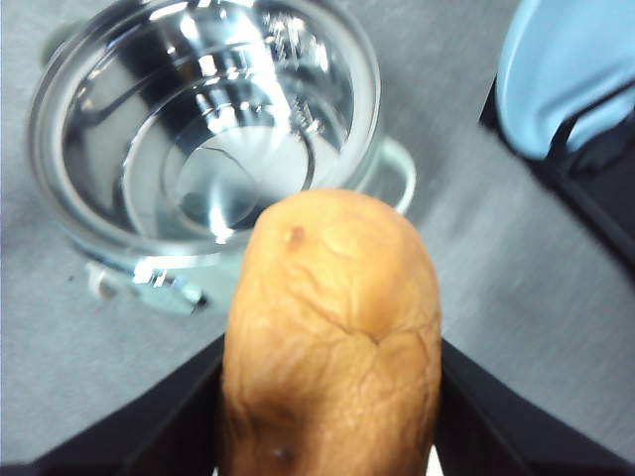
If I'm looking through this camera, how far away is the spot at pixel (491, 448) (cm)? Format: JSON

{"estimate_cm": 7.7}

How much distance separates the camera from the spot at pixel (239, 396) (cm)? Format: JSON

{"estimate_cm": 8.7}

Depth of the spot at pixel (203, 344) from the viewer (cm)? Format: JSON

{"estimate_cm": 37.4}

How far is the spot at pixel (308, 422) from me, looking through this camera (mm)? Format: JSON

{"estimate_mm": 80}

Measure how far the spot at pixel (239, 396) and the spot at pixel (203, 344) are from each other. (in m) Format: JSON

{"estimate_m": 0.305}

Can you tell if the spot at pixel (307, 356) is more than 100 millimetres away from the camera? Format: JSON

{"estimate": false}

